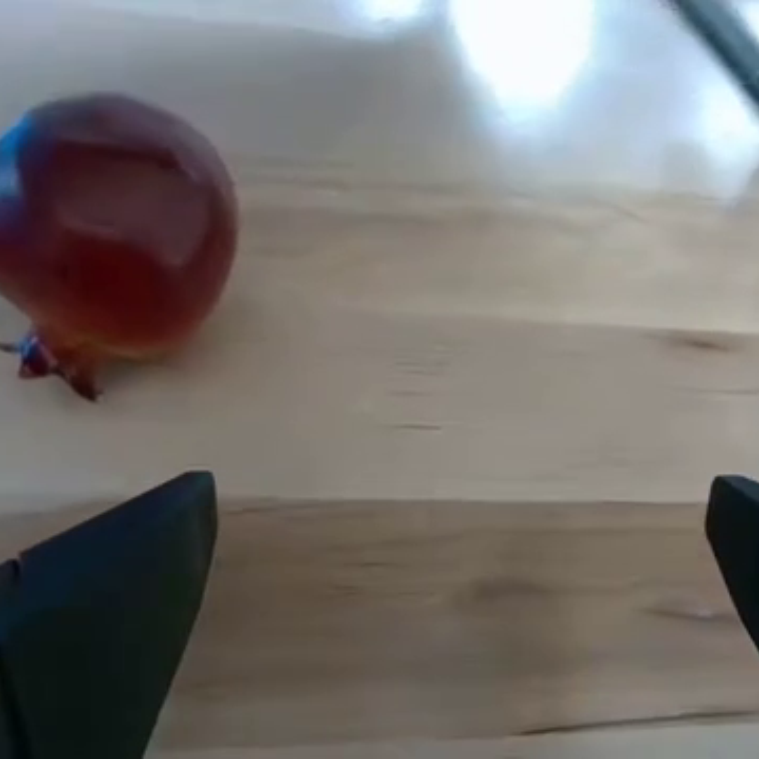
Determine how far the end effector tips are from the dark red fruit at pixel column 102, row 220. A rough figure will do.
Around 8 cm to the dark red fruit at pixel column 102, row 220.
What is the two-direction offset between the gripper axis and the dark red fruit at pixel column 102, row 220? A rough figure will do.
Aligning the claw with the dark red fruit at pixel column 102, row 220 in the gripper's frame takes 6 cm left and 4 cm up.
